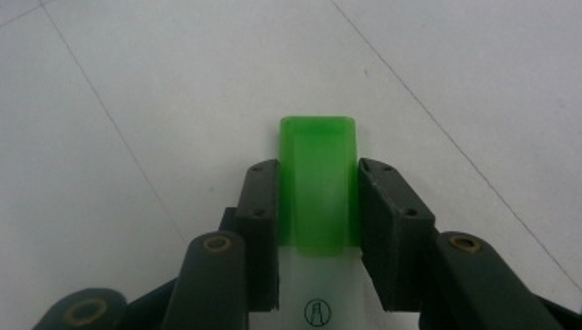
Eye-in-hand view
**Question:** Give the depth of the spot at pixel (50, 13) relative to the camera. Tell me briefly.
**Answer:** It's roughly 5.1 in from the lens.

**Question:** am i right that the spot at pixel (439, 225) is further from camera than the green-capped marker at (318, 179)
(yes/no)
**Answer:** Yes

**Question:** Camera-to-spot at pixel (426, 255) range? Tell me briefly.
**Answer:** That's 2.7 in.

